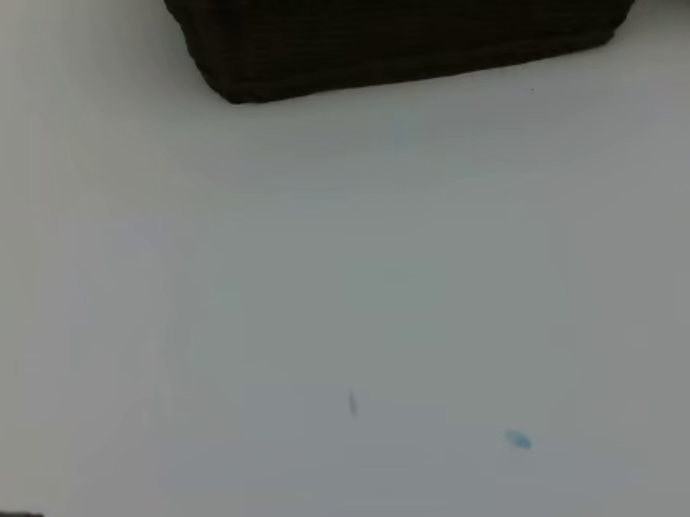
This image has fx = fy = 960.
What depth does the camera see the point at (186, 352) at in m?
0.39 metres

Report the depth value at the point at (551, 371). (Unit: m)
0.38 metres

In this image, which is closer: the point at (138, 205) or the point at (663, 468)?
the point at (663, 468)

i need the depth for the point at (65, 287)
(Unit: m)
0.41 metres

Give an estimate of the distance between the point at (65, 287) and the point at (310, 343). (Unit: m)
0.11 metres

